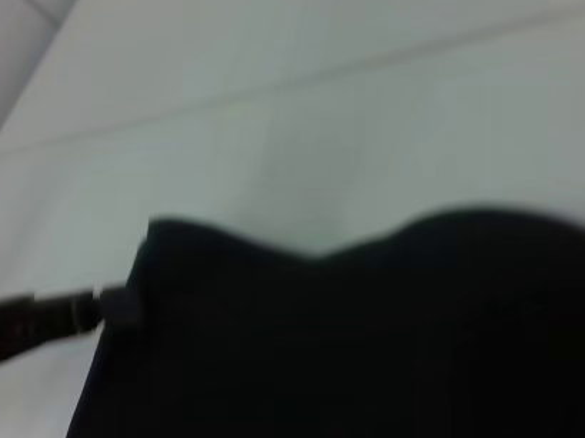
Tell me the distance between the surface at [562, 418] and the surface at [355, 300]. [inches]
4.2 in

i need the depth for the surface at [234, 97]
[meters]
0.566 m

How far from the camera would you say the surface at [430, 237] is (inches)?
13.8 in

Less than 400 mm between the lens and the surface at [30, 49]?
no

